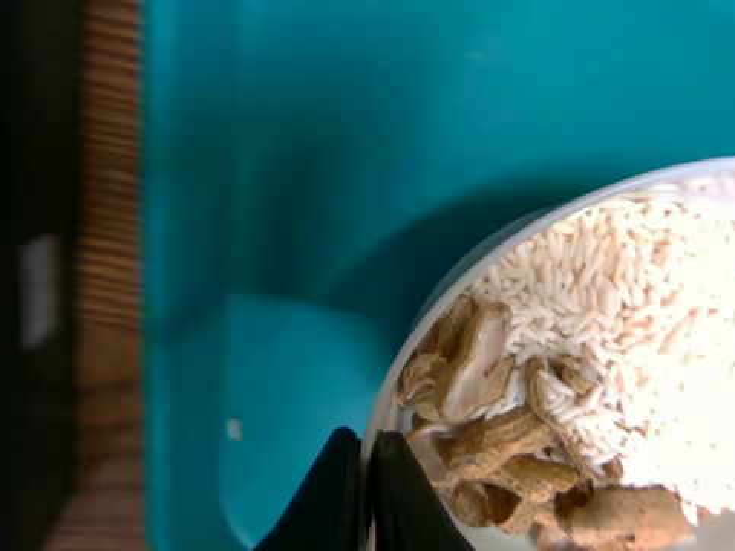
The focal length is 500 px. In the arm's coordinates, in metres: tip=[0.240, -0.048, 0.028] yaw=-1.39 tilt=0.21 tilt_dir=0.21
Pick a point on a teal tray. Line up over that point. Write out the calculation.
Teal tray: pixel (368, 124)
Going straight down, the gripper lands at: (364, 374)
Gap right in the image ≈ 0.000 m
Gap up in the image ≈ 0.062 m
Image right, in the arm's axes = (cos(yaw), sin(yaw)) = (cos(-1.39), sin(-1.39)) = (0.180, -0.984)
Image up, in the arm's axes = (-sin(yaw), cos(yaw)) = (0.984, 0.180)
Move = gap right * image right + gap up * image up = 0.000 * (0.180, -0.984) + 0.062 * (0.984, 0.180) = (0.061, 0.011) m
New position = tip + move = (0.240, -0.048) + (0.061, 0.011) = (0.301, -0.037) m
Length of the move = sqrt(0.061^2 + 0.011^2) = 0.062 m
Lined up before moving (within 0.02 m)? 0.062 >= 0.02, so no
